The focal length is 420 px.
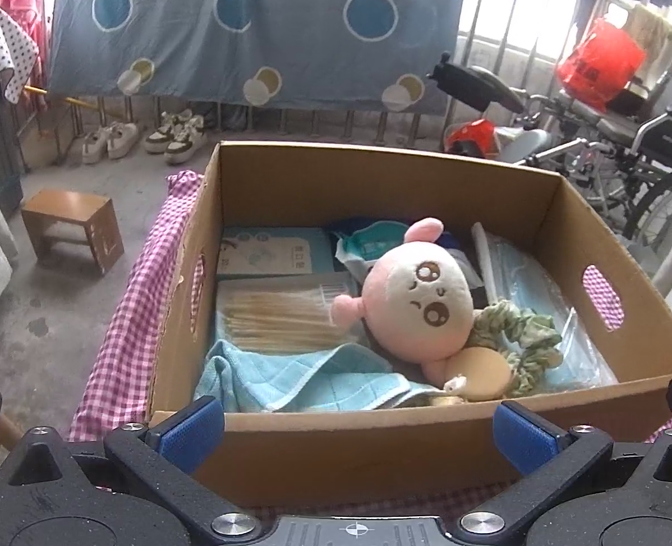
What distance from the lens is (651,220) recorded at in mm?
1019

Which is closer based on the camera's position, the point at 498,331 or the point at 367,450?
the point at 367,450

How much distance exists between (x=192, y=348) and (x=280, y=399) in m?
0.067

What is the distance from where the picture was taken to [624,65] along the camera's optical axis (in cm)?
101.6

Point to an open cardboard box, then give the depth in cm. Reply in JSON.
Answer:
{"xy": [358, 456], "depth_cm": 18.9}

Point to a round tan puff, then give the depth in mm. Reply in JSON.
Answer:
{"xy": [480, 375], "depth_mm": 295}

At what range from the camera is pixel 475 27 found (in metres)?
1.448

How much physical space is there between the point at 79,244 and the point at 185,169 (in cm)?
53.0

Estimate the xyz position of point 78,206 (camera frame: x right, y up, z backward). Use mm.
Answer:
(-679, 185, -954)

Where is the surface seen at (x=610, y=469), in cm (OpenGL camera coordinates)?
(6.2, -4.4, -7.3)

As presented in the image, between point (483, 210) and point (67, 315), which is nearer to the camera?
point (483, 210)

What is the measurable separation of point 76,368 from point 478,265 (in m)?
0.858

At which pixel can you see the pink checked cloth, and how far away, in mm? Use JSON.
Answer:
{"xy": [133, 316], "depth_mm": 316}

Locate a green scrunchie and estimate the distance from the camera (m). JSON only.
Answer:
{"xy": [519, 341], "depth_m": 0.319}

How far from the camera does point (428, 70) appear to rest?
5.059 feet

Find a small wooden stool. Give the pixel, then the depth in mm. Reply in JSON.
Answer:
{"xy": [68, 205], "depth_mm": 956}

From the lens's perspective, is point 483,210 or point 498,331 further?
point 483,210

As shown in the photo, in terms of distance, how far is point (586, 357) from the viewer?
344mm

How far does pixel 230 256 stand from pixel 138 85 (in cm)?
157.5

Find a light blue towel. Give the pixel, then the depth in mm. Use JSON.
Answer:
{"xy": [296, 377], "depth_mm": 285}

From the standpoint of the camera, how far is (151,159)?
5.002ft

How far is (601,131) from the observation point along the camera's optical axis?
1.014 m

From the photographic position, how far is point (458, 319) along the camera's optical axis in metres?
0.304
